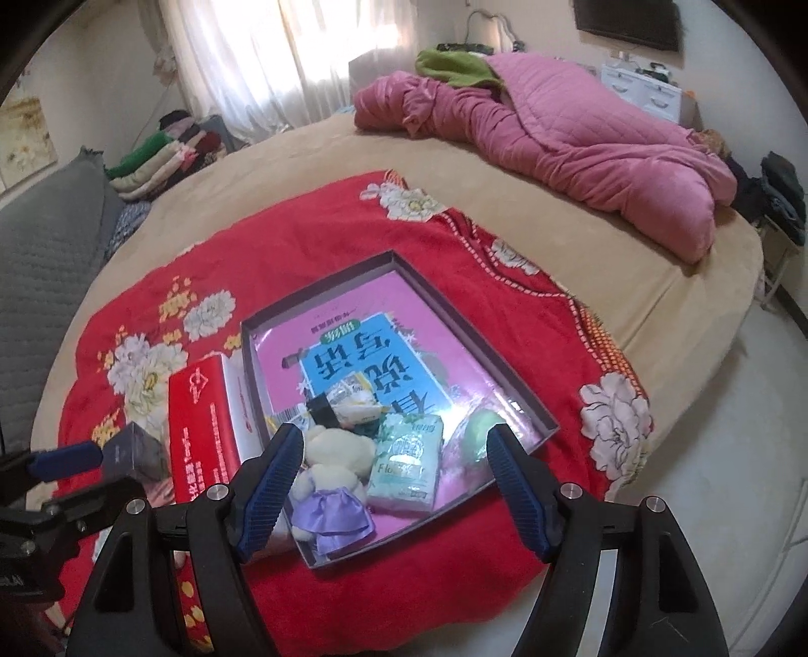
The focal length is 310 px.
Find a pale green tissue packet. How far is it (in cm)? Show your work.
Position in the image: (408, 446)
Edges: (375, 457), (439, 467)
Apparent span = sqrt((439 - 375)^2 + (467 - 457)^2) = 65 px
Actual span ≈ 5.0 cm
Depth = focal length * actual span / apparent span = 310 * 5.0 / 65 = 23.8 cm
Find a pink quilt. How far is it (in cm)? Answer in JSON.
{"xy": [570, 135], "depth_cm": 47.2}
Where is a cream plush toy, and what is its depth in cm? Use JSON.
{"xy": [338, 457], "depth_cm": 23.7}
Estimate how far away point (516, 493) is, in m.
0.083
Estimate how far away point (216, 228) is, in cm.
66.2
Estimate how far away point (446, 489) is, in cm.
23.7
